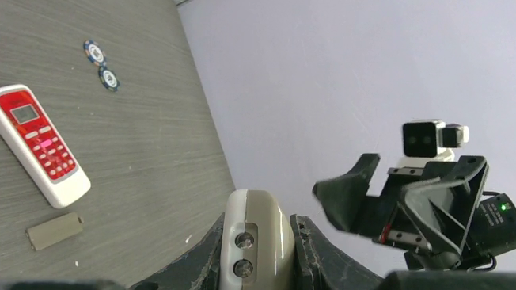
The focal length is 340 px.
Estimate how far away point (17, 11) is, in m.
0.399
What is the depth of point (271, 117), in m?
0.869
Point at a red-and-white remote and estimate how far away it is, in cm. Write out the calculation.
Position in the image: (10, 106)
Opposite edges: (16, 156), (55, 128)
Size in pixels = √((55 - 16)² + (156 - 128)²) = 48 px
Real size ≈ 5.2 cm
Distance = focal length × real size / size in pixels = 340 × 5.2 / 48 = 36.8 cm
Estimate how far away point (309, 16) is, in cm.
82.7
